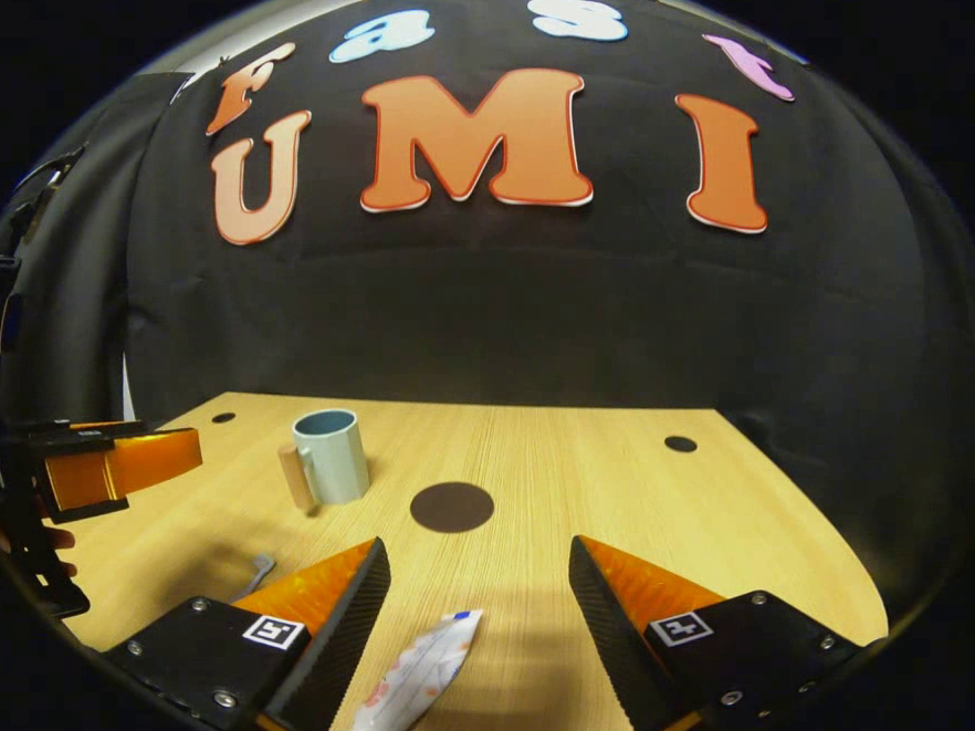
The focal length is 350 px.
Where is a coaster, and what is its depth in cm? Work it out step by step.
Location: (451, 507)
Edge pixels: (410, 507), (493, 507)
Span in the image = 493 - 410 = 83 px
Physical span: about 8.3 cm
Depth = focal length * physical span / span in the image = 350 * 8.3 / 83 = 35.0 cm
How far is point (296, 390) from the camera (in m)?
0.67
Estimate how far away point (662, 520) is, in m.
0.29
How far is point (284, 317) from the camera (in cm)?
58.9
